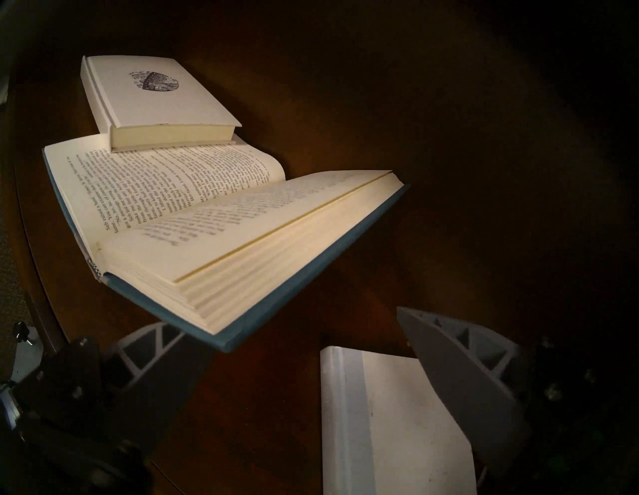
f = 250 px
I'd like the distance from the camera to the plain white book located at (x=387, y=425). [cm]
20.0

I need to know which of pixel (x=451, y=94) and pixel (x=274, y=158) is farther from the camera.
pixel (x=274, y=158)

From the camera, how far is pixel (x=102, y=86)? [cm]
21.9

